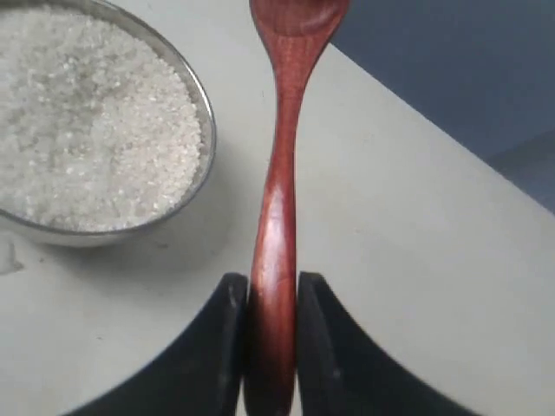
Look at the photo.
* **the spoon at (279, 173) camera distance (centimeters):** 11.9
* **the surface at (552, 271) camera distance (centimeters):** 53.3
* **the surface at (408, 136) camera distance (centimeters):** 48.7
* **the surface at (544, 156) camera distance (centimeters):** 84.8
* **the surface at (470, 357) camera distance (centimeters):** 38.5
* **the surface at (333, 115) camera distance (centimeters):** 42.7
